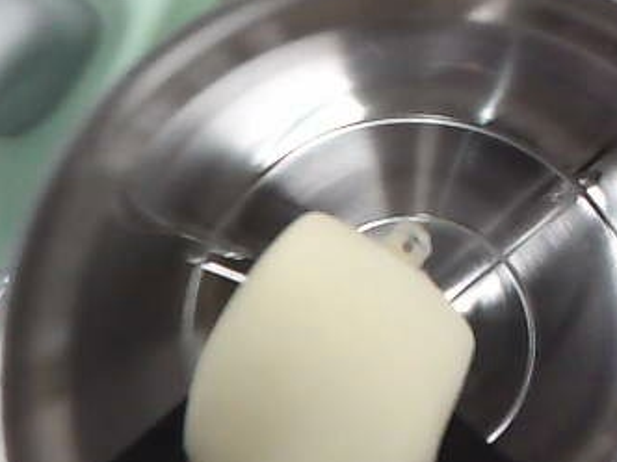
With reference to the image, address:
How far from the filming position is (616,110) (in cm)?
14.5

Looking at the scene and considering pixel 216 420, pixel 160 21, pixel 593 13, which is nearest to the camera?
pixel 216 420

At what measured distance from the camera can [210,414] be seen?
0.09 m

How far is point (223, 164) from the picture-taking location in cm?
16.1

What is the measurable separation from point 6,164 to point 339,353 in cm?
13.4

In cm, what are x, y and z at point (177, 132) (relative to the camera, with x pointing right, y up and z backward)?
(-2.4, 1.8, -15.4)

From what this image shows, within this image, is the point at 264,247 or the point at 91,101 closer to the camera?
the point at 264,247

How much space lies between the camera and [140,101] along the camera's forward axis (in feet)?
0.48

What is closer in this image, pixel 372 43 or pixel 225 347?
pixel 225 347

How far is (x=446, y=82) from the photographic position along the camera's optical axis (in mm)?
154

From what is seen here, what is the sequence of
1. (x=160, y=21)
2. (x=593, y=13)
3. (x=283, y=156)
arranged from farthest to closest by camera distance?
(x=160, y=21)
(x=283, y=156)
(x=593, y=13)

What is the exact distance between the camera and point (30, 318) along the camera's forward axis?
0.15 meters

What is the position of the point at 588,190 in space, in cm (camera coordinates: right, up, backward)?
(5.2, 0.8, -15.7)

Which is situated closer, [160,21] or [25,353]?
[25,353]

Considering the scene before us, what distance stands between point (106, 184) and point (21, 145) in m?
0.06

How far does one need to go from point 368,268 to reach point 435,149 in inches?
2.63

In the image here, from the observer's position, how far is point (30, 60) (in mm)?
175

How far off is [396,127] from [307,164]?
0.061 ft

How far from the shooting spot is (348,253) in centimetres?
9.9

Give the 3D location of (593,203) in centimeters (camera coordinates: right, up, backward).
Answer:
(5.4, 0.5, -15.8)

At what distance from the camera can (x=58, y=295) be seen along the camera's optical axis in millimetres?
157

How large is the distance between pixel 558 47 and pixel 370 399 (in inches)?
3.14

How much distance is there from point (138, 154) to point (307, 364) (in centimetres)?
7.2
